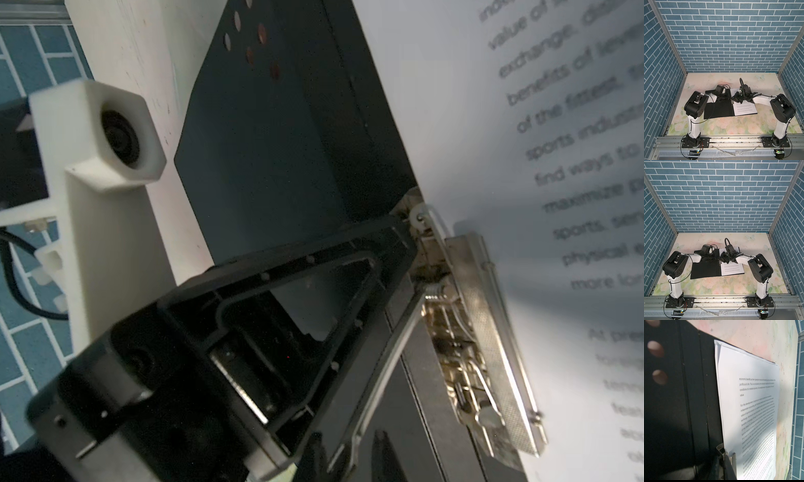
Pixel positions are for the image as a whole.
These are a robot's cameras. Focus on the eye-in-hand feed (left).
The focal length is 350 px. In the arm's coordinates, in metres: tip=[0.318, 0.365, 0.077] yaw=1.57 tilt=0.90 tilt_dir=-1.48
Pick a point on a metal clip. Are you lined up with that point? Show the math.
Metal clip: at (482, 345)
Going straight down, the gripper lands at: (458, 349)
Gap right in the picture ~ 0.008 m
Gap up in the picture ~ 0.009 m
Picture right, in the arm's axes = (cos(yaw), sin(yaw)) = (cos(1.57), sin(1.57)) = (0.001, 1.000)
Picture up, in the arm's axes = (-sin(yaw), cos(yaw)) = (-1.000, 0.001)
Move = gap right * picture right + gap up * picture up = 0.008 * (0.001, 1.000) + 0.009 * (-1.000, 0.001) = (-0.009, 0.008) m
Target = tip + move = (0.318, 0.365) + (-0.009, 0.008) = (0.309, 0.373) m
Distance to move = sqrt((-0.009)**2 + 0.008**2) = 0.012 m
Lined up (within 0.02 m)? 0.012 < 0.02, so yes
